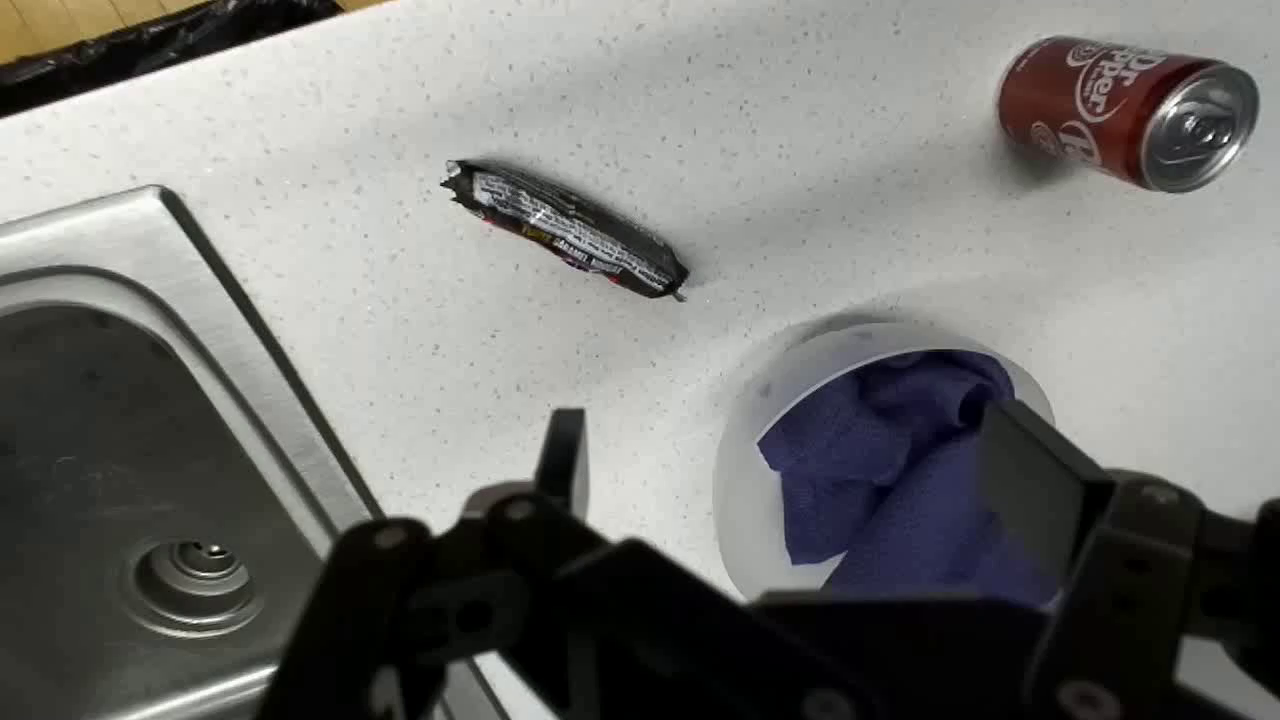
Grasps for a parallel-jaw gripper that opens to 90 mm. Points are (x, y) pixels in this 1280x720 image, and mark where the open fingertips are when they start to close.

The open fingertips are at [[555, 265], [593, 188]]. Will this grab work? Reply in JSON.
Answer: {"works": true}

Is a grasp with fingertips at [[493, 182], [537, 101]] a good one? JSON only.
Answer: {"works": false, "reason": "finger_hits_object"}

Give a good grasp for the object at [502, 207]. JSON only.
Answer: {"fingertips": [[550, 270], [597, 182]]}

